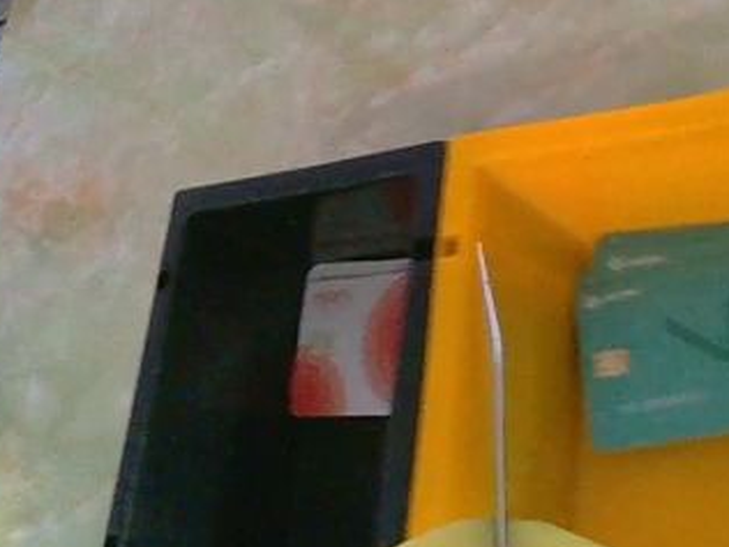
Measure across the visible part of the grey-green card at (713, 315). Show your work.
Real size ~ 6.5 cm
Edge pixels: (705, 228), (724, 435)
Size in pixels = sqrt((724 - 705)**2 + (435 - 228)**2) = 208 px
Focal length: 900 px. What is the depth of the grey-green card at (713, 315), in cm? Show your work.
Depth = focal length * real size / size in pixels = 900 * 6.5 / 208 = 28.1 cm
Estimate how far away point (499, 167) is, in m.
0.26
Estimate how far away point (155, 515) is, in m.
0.29
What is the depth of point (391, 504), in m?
0.24
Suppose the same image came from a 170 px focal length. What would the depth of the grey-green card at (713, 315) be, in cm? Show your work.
Depth = focal length * real size / size in pixels = 170 * 6.5 / 208 = 5.3 cm
